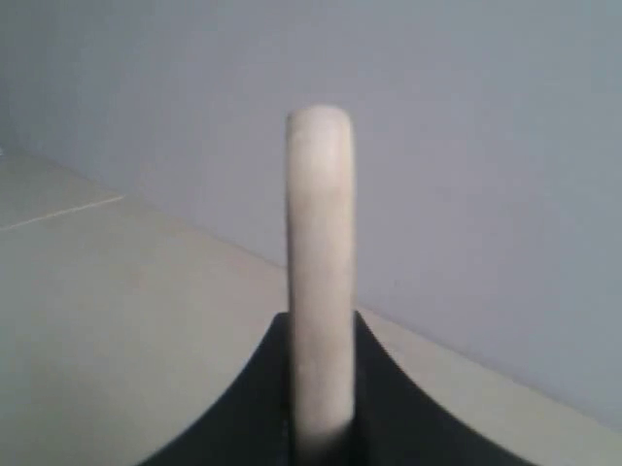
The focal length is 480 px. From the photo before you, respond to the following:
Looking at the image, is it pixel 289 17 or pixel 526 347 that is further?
pixel 289 17

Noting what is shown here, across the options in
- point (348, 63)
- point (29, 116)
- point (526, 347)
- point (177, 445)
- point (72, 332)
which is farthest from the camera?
point (29, 116)

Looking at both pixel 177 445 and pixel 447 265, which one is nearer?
pixel 177 445

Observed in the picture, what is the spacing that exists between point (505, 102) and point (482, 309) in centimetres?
17.9

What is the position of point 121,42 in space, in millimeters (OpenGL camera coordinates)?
(-277, 255, -713)

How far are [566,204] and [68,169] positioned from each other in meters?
0.962

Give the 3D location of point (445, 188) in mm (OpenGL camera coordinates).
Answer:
(117, 22, -413)

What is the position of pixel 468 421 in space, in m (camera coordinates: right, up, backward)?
(0.126, -0.164, -0.383)

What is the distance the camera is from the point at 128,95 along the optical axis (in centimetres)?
74.5

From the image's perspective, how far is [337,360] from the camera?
0.077 metres

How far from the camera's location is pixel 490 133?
37.1 cm

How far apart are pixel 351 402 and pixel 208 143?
1.954 ft

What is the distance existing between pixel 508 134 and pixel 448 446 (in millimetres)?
337

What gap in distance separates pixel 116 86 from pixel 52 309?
15.01 inches

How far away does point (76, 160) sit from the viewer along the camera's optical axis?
971 millimetres

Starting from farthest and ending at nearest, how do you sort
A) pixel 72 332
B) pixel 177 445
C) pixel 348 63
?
pixel 72 332, pixel 348 63, pixel 177 445

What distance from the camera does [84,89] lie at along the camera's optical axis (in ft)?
2.791

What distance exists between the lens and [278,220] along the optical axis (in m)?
0.593

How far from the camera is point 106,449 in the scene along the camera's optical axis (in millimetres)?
362

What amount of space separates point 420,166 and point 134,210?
582 millimetres

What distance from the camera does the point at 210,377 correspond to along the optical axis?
1.429ft

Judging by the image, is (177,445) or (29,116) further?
(29,116)

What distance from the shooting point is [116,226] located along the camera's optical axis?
772 mm
